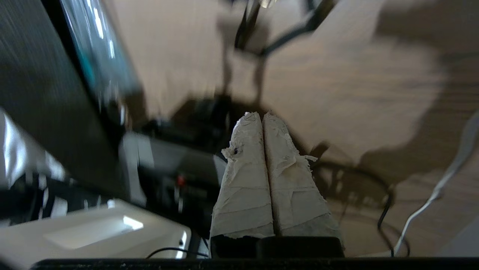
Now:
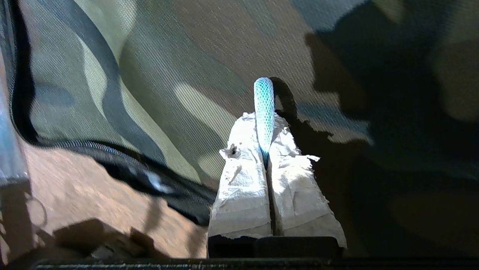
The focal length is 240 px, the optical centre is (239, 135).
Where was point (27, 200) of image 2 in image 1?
[147, 107]
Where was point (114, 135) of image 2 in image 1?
out of view
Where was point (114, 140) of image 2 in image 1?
out of view
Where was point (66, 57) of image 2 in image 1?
out of view
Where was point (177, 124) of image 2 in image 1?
out of view
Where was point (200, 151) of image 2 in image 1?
out of view
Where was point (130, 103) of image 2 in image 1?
out of view
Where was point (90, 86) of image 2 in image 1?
out of view
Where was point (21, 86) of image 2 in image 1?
out of view
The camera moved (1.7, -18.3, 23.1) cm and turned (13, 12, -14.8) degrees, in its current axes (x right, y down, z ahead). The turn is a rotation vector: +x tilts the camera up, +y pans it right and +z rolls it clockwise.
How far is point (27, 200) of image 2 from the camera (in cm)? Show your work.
Match in image 1: (147, 107)
Lens distortion: small
Without the rotation = (147, 107) rotated by (-13, -12, 14.8) degrees = (90, 129)
Parallax in y = 129 - 200 = -71 px
Pixels from centre = 129 - 135 = -6 px
Depth = (focal length * move down - pixels from centre * move ahead) / parallax = (240 * (-18.3) - (-6) * 23.1) / (-71) = (-4392 - (-138.6)) / (-71) = -4253.4 / (-71) = 59.9 cm
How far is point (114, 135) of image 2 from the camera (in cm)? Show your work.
Match in image 1: out of view, so can't triangulate
Estimated depth: about 16.8 cm
